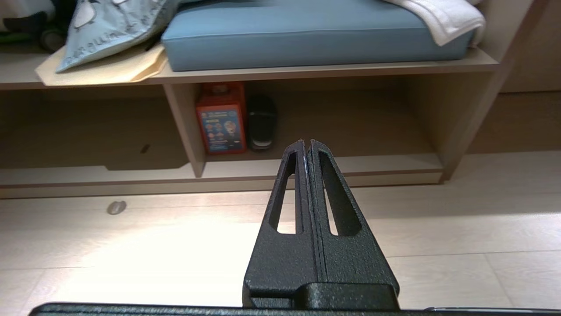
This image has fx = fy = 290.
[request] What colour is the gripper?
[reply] Black
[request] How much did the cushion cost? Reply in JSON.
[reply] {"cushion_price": null, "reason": "The price can't be told from the photo."}
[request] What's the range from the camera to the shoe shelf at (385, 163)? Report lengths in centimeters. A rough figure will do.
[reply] 93 cm or so.
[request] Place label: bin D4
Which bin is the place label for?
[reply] Bin D4
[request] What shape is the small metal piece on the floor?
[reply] It is roughly round.
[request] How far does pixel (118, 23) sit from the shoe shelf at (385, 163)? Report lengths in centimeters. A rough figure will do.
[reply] Close to 85 cm.
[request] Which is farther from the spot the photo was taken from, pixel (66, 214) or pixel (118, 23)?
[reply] I think pixel (66, 214).
